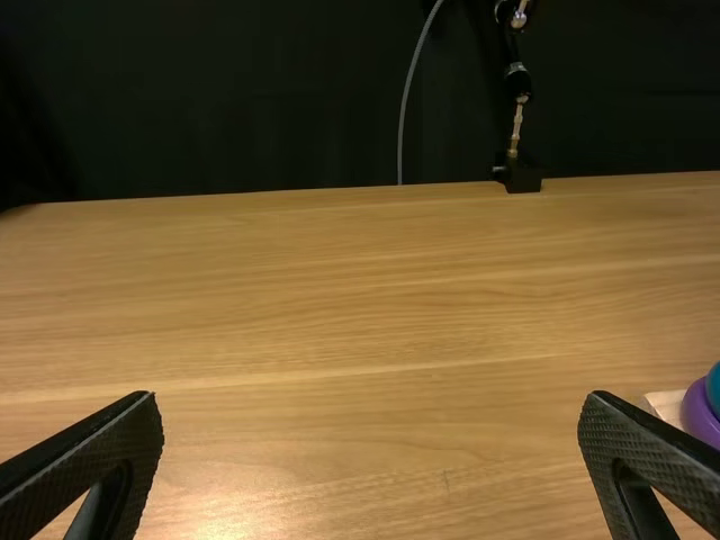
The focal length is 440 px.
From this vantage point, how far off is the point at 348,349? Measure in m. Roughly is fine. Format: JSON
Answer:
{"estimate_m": 0.33}
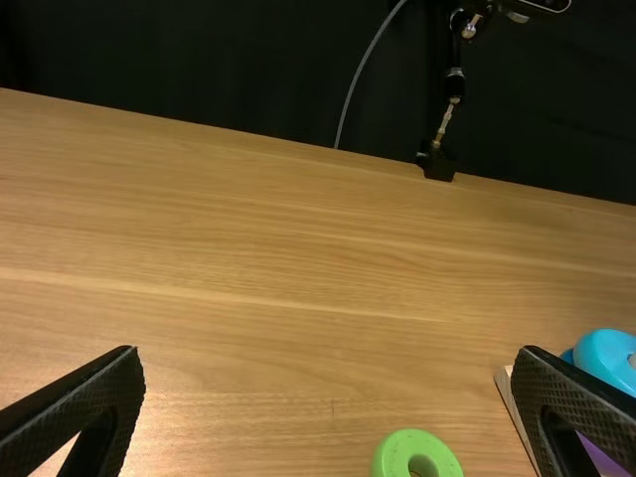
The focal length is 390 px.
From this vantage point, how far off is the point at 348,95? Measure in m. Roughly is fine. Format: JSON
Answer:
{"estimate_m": 0.64}
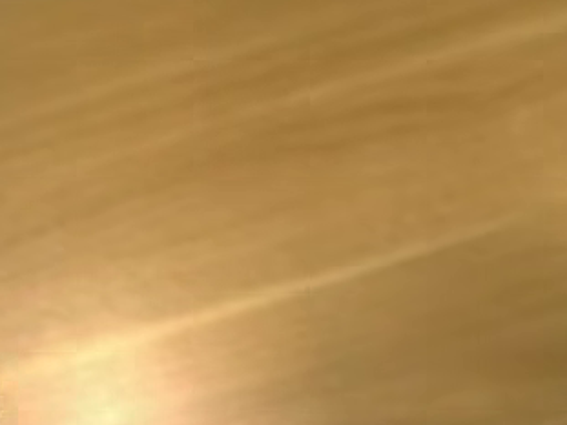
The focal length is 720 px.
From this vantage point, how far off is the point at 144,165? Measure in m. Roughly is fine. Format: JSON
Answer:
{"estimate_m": 0.36}
